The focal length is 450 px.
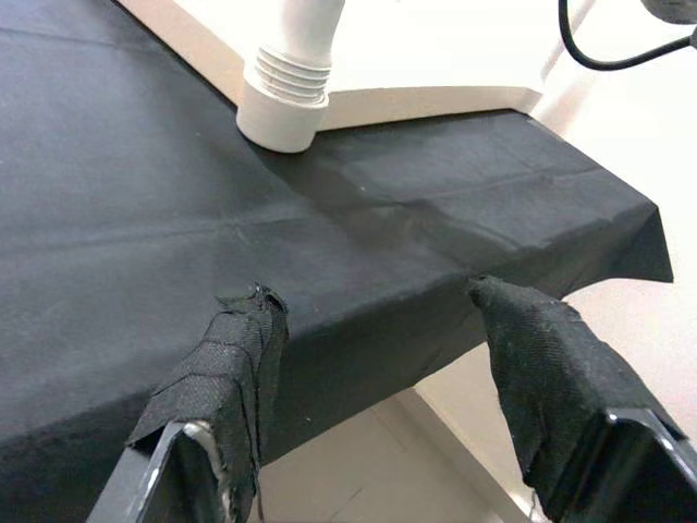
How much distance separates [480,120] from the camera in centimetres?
49.6

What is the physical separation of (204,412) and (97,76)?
263 millimetres

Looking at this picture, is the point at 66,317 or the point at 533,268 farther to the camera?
the point at 533,268

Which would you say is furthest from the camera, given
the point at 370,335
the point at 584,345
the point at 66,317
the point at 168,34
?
the point at 168,34

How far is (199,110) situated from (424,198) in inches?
6.06

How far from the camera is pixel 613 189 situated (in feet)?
1.63

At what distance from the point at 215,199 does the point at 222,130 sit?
0.225 feet

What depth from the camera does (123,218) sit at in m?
0.18

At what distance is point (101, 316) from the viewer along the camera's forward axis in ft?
0.49

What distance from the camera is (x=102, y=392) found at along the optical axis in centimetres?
13.1

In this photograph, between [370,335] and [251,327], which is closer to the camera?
[251,327]

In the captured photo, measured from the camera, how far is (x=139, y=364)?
142mm

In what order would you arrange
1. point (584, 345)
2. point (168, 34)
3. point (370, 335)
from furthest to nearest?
point (168, 34) → point (370, 335) → point (584, 345)

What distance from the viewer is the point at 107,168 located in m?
0.20

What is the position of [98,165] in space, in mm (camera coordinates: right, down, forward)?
(-114, -44, 202)

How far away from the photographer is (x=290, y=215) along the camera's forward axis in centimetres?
23.0

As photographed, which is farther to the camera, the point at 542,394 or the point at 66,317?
the point at 66,317

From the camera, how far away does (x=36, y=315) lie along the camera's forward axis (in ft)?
0.46

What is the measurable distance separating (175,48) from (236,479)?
12.62 inches

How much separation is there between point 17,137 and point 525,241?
0.30 meters

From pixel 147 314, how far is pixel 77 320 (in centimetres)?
2.1

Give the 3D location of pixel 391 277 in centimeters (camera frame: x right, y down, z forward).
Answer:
(2.2, 0.9, 22.5)

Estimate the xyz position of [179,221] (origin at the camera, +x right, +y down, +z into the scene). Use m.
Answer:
(-0.075, -0.017, 0.195)
